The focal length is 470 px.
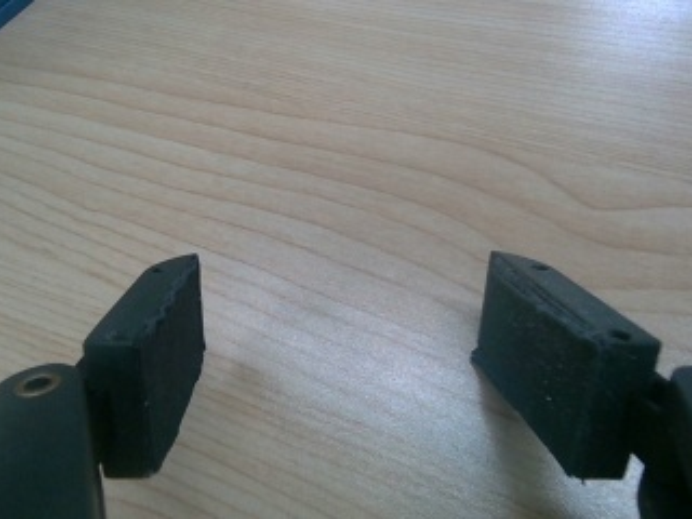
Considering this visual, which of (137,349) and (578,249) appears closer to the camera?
(137,349)

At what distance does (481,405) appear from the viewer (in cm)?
10.3

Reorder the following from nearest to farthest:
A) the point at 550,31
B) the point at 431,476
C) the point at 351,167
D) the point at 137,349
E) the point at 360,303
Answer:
the point at 137,349 < the point at 431,476 < the point at 360,303 < the point at 351,167 < the point at 550,31

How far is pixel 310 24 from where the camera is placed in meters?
0.186

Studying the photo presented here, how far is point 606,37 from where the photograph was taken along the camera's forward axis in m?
0.162

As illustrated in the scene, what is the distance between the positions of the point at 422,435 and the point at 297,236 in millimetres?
61

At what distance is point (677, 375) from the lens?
65mm

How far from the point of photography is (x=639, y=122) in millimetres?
141

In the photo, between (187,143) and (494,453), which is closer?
(494,453)

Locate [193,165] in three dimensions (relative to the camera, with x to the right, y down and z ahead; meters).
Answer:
(-0.050, -0.031, 0.151)

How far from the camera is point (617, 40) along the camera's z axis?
6.31 inches

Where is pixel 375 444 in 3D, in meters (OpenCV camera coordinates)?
(0.006, 0.039, 0.101)

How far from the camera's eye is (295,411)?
0.346ft

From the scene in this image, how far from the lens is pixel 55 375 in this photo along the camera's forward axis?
0.060 meters

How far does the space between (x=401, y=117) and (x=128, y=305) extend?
0.358 ft

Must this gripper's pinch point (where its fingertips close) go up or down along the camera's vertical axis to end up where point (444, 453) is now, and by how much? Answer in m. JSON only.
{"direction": "down", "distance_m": 0.031}

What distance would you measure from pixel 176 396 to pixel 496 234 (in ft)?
0.289

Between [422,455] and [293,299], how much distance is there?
0.048 metres

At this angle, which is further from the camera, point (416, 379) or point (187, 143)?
point (187, 143)

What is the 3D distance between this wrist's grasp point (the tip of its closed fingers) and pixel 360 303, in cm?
0.8

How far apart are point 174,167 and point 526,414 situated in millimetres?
126

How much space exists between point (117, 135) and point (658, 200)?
169 millimetres

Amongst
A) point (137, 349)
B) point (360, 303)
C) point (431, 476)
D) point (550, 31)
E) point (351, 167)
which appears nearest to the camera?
point (137, 349)

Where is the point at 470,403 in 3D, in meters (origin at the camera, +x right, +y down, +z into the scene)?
(0.026, 0.031, 0.104)

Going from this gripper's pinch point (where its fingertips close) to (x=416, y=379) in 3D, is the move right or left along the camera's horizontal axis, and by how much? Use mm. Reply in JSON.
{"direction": "right", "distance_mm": 18}

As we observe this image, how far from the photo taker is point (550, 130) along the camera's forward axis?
143mm

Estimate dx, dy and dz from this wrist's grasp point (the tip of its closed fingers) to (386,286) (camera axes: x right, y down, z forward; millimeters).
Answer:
(12, -2, 8)
